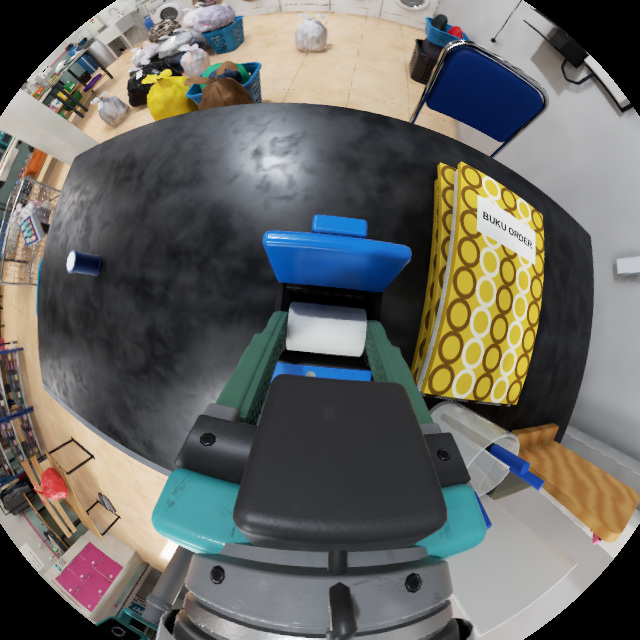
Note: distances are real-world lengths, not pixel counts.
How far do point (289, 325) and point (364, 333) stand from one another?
0.053 metres

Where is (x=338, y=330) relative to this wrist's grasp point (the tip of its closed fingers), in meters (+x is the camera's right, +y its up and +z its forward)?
(0.008, -0.003, -0.009)

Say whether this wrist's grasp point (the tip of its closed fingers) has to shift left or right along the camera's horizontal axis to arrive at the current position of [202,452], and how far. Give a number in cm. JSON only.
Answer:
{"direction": "left", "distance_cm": 3.6}

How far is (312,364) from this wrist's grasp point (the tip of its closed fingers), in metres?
0.034

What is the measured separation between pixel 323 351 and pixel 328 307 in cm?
3.3

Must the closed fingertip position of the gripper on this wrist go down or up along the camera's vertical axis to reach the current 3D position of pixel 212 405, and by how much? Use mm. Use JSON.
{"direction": "down", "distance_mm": 26}

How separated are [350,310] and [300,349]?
4.7cm

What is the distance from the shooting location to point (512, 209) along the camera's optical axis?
0.557 ft

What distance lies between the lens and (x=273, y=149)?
210mm

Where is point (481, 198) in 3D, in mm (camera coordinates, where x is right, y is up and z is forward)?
(166, 125, 170)

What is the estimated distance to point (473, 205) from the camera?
0.170 meters

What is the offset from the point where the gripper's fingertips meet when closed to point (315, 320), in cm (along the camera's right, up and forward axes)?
(-0.8, 0.4, -0.8)

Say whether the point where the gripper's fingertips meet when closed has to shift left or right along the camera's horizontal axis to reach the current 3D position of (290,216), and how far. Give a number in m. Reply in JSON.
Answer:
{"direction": "left", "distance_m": 0.035}

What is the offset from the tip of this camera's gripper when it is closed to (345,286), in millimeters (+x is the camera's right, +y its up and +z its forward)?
(13, 29, -5)

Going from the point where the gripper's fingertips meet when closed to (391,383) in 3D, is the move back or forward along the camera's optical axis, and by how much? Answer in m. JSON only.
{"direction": "back", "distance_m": 0.119}

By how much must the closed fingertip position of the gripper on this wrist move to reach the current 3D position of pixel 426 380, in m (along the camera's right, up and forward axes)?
(0.089, -0.049, 0.014)

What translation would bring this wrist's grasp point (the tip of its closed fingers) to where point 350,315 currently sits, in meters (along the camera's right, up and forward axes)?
(0.017, 0.008, -0.004)

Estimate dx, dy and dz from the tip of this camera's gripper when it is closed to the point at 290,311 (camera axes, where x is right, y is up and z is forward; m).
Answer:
(-0.026, 0.011, -0.006)

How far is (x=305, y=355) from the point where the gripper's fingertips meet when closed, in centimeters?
4.3

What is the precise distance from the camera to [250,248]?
217 millimetres
